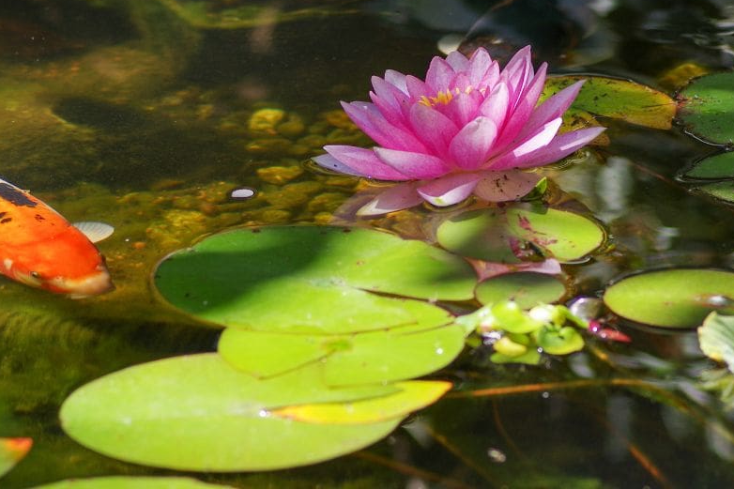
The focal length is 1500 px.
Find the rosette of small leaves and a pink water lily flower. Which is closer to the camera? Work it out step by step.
Rosette of small leaves: pixel (525, 331), depth ≈ 62.7 cm
Pink water lily flower: pixel (458, 130), depth ≈ 71.1 cm
Comparison: 62.7 < 71.1
Answer: rosette of small leaves
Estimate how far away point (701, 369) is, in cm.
62.0
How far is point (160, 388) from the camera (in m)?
0.62
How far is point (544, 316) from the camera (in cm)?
63.1
